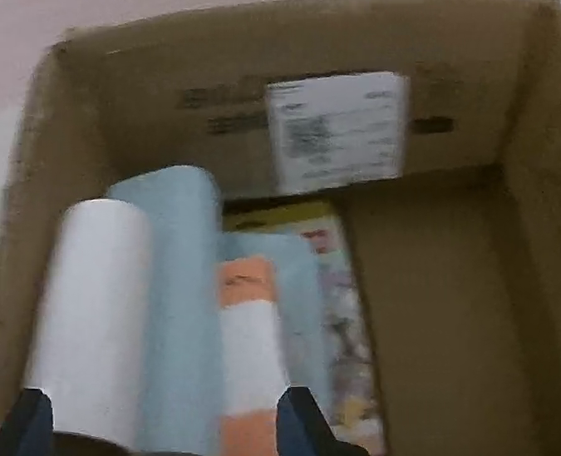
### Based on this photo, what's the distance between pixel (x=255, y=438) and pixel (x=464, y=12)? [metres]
About 0.248 metres.

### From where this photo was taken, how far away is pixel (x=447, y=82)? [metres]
About 0.295 metres.

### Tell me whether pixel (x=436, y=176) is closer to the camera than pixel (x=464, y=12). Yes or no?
No.

